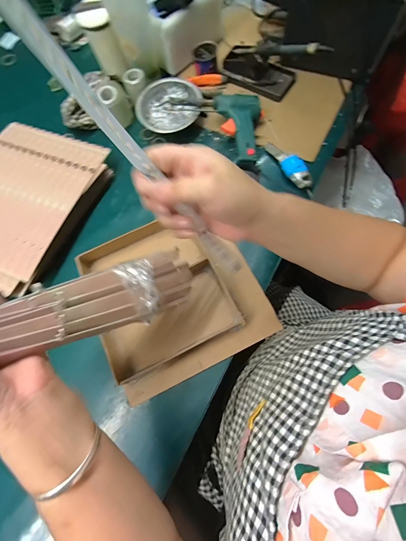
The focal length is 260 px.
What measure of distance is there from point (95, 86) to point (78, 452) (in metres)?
0.61

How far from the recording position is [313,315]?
0.53m

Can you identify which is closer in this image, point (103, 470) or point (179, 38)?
point (103, 470)

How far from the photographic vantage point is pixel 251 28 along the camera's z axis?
1.789 ft

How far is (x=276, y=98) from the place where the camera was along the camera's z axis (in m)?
0.53

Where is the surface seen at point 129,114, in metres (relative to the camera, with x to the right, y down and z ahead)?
(-0.157, -0.333, 0.555)

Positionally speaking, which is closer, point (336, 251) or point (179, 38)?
point (336, 251)

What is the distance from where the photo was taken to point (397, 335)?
0.22 m

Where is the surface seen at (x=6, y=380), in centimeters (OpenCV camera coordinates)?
(-16.3, 9.1, 21.6)

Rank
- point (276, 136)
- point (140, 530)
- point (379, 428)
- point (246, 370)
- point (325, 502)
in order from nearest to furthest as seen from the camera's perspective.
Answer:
1. point (325, 502)
2. point (379, 428)
3. point (140, 530)
4. point (246, 370)
5. point (276, 136)

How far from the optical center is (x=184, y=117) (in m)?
0.53

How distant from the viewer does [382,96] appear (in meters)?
0.91

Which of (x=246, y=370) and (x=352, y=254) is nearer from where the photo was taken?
(x=352, y=254)

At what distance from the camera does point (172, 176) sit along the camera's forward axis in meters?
0.24

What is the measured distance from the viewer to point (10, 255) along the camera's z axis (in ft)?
1.42

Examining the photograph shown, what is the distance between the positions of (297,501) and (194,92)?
2.038 ft

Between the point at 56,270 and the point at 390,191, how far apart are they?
0.79 metres

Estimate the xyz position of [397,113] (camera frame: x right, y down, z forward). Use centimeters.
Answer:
(71.5, -57.7, 95.7)

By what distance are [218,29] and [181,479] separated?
91.5 centimetres

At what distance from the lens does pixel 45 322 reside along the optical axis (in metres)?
0.23

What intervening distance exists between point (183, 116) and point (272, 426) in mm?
552

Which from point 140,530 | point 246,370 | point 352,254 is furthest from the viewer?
point 246,370

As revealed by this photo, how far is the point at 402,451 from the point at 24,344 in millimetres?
284
